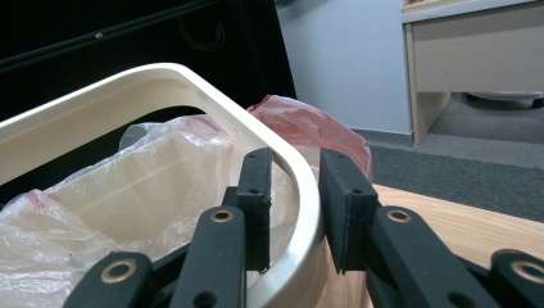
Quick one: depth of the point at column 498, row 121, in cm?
151.3 cm or so.

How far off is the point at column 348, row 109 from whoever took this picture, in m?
The point at column 348, row 109 sits about 1.733 m away.

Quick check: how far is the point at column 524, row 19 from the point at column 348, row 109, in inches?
They're about 34.3 in apart.

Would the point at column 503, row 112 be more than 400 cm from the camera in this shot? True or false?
False.

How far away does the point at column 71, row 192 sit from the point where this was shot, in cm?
The point at column 71, row 192 sits about 19.8 cm away.

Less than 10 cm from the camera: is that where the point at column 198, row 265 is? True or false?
True.

